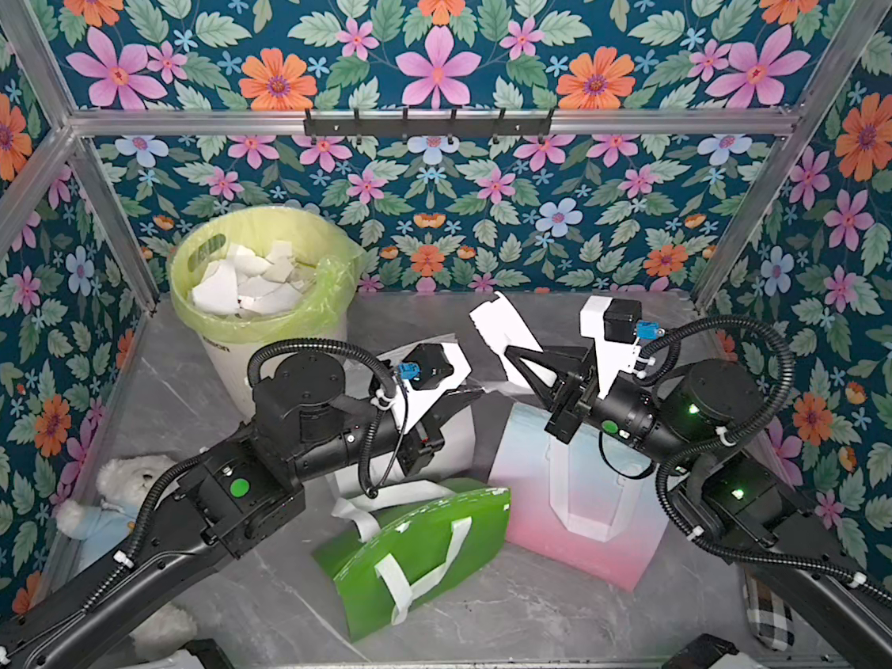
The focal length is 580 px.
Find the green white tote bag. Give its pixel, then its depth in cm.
(407, 547), 68.7 cm
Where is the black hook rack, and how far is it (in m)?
(356, 127), 0.928 m
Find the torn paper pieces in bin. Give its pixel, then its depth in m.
(273, 283), 0.907 m
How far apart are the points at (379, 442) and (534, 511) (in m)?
0.371
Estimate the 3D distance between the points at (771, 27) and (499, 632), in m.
0.960
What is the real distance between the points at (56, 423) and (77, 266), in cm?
27.7
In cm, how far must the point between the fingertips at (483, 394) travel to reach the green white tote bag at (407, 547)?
22.8
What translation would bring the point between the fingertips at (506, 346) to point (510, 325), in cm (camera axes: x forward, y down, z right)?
-1.8, -2.1, 0.1
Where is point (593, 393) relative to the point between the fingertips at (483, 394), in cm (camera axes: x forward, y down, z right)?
-4.5, -0.4, 9.5
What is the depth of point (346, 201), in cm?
109.3
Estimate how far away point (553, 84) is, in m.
0.918
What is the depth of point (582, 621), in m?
0.826
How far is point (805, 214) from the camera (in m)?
0.973
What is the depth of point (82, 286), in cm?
104.0
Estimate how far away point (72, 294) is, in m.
1.015
